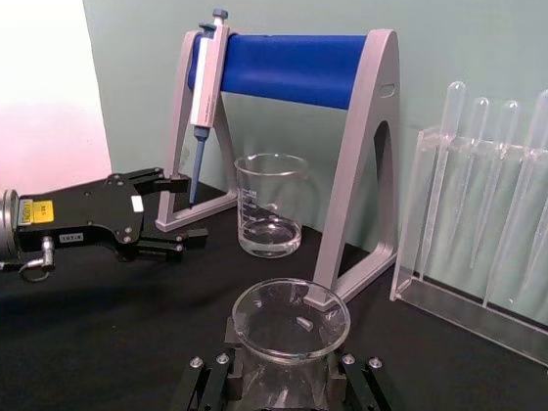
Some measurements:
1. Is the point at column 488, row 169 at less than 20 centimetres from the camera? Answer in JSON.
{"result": false}
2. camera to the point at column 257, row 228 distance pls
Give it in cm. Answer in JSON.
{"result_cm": 49.4}
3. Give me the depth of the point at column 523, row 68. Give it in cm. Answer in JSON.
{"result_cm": 35.0}
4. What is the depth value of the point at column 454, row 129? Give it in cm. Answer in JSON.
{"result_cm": 35.7}
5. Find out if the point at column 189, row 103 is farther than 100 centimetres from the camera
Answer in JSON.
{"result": false}
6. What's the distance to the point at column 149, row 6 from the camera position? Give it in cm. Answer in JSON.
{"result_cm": 71.9}
